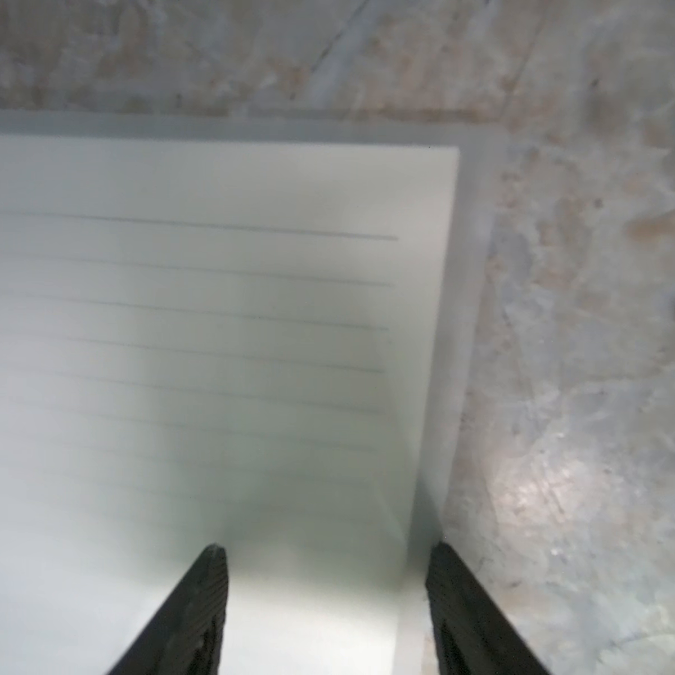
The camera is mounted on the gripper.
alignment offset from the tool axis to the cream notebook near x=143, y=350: 4.6 centimetres to the left and 4.3 centimetres up.
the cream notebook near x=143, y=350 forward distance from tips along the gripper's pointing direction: 2.2 centimetres.
